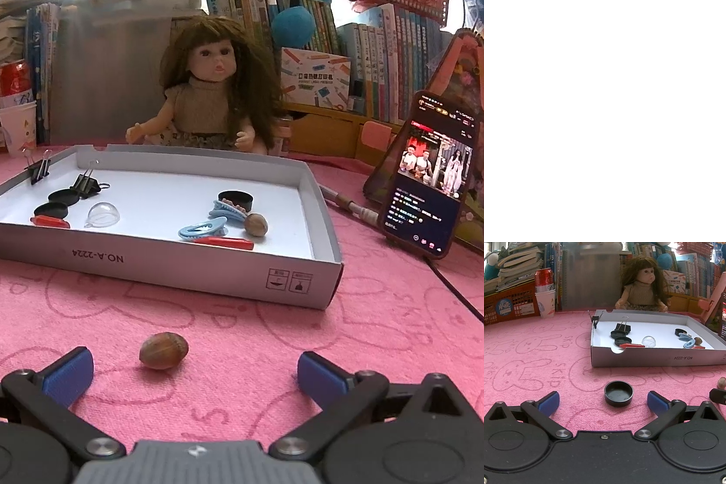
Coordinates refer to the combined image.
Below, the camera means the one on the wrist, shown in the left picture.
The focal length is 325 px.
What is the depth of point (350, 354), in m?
0.17
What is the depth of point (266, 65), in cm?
38.4
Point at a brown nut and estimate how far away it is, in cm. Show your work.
Pixel: (163, 351)
Edges: (139, 351), (188, 351)
Size in pixels = 188 - 139 = 49 px
Physical size: about 2.4 cm
Depth = focal length * physical size / size in pixels = 325 * 2.4 / 49 = 15.9 cm
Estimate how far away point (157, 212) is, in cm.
29.3
